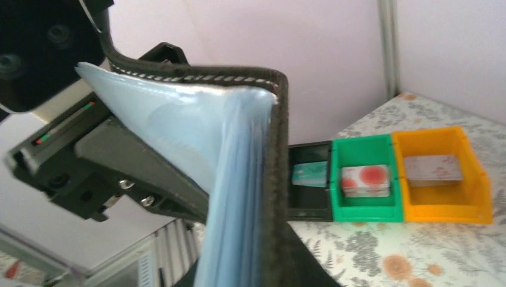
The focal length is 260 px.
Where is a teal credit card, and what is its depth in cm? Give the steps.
Pixel: (309, 173)
Edges: (309, 162), (309, 186)
Apparent size = 186 − 162 = 24 px
True size ≈ 6.2 cm
Distance = focal length × true size / apparent size = 260 × 6.2 / 24 = 67.2 cm
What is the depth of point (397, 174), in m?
0.465
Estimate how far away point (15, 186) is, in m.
0.515
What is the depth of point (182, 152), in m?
0.101
